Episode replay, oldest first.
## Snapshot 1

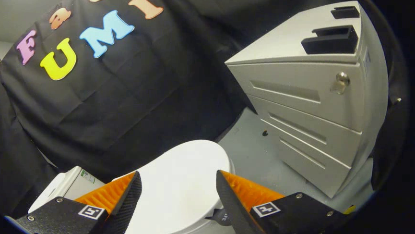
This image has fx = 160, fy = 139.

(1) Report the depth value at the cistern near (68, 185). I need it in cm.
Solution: Close to 31.6 centimetres.
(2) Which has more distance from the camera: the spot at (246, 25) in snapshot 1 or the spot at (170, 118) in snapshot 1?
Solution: The spot at (170, 118) in snapshot 1 is further away.
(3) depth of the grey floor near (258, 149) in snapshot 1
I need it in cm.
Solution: The camera is 96.1 centimetres from the grey floor near (258, 149) in snapshot 1.
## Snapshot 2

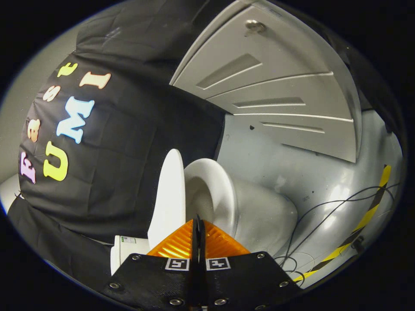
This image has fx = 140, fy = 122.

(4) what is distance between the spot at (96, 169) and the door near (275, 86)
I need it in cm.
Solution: 113.4 centimetres or so.
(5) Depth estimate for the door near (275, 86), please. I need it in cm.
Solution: Around 19.4 centimetres.
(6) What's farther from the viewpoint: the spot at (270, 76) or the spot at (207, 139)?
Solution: It would be the spot at (207, 139).
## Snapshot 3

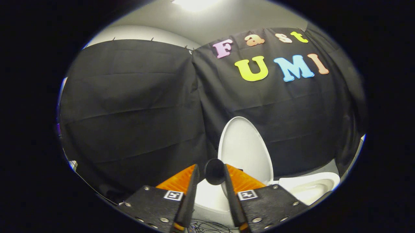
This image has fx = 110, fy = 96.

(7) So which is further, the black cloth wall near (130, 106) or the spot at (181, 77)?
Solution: The spot at (181, 77) is the more distant one.
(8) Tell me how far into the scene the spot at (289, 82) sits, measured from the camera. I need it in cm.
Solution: Looks like 72.9 centimetres.
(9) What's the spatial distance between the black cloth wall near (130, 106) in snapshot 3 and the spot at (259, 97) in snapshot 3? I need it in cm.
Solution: Looks like 109.1 centimetres.
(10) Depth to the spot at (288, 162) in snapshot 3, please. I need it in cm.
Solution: Maybe 78.6 centimetres.
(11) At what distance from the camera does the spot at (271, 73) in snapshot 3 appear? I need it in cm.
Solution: The depth is 80.0 centimetres.
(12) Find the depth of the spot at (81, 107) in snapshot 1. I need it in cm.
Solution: Roughly 81.2 centimetres.
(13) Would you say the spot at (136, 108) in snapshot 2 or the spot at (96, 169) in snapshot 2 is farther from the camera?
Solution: The spot at (136, 108) in snapshot 2 sits farther back.
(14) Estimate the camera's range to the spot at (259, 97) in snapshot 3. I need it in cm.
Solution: About 88.4 centimetres from the camera.
